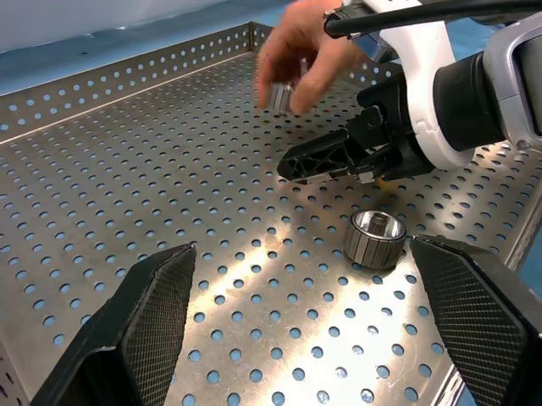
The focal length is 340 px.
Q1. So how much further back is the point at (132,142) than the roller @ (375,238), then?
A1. 0.103 metres

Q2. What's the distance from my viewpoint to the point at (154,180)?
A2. 0.269 metres

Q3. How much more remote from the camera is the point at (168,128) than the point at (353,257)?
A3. 0.109 metres

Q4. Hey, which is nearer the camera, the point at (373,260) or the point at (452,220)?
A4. the point at (373,260)

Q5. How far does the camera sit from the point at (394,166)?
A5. 0.220 metres

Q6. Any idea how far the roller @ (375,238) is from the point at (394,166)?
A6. 0.052 metres

